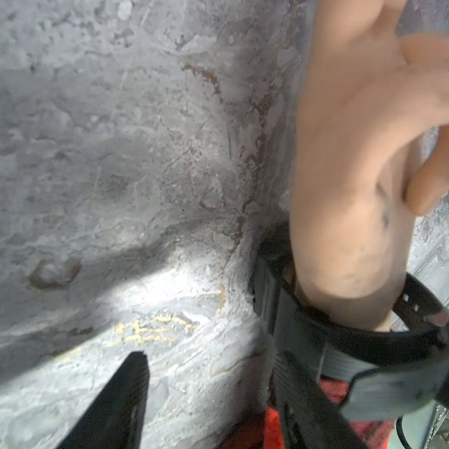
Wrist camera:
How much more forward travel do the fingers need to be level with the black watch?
0.008 metres.
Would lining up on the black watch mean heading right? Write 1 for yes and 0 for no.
1
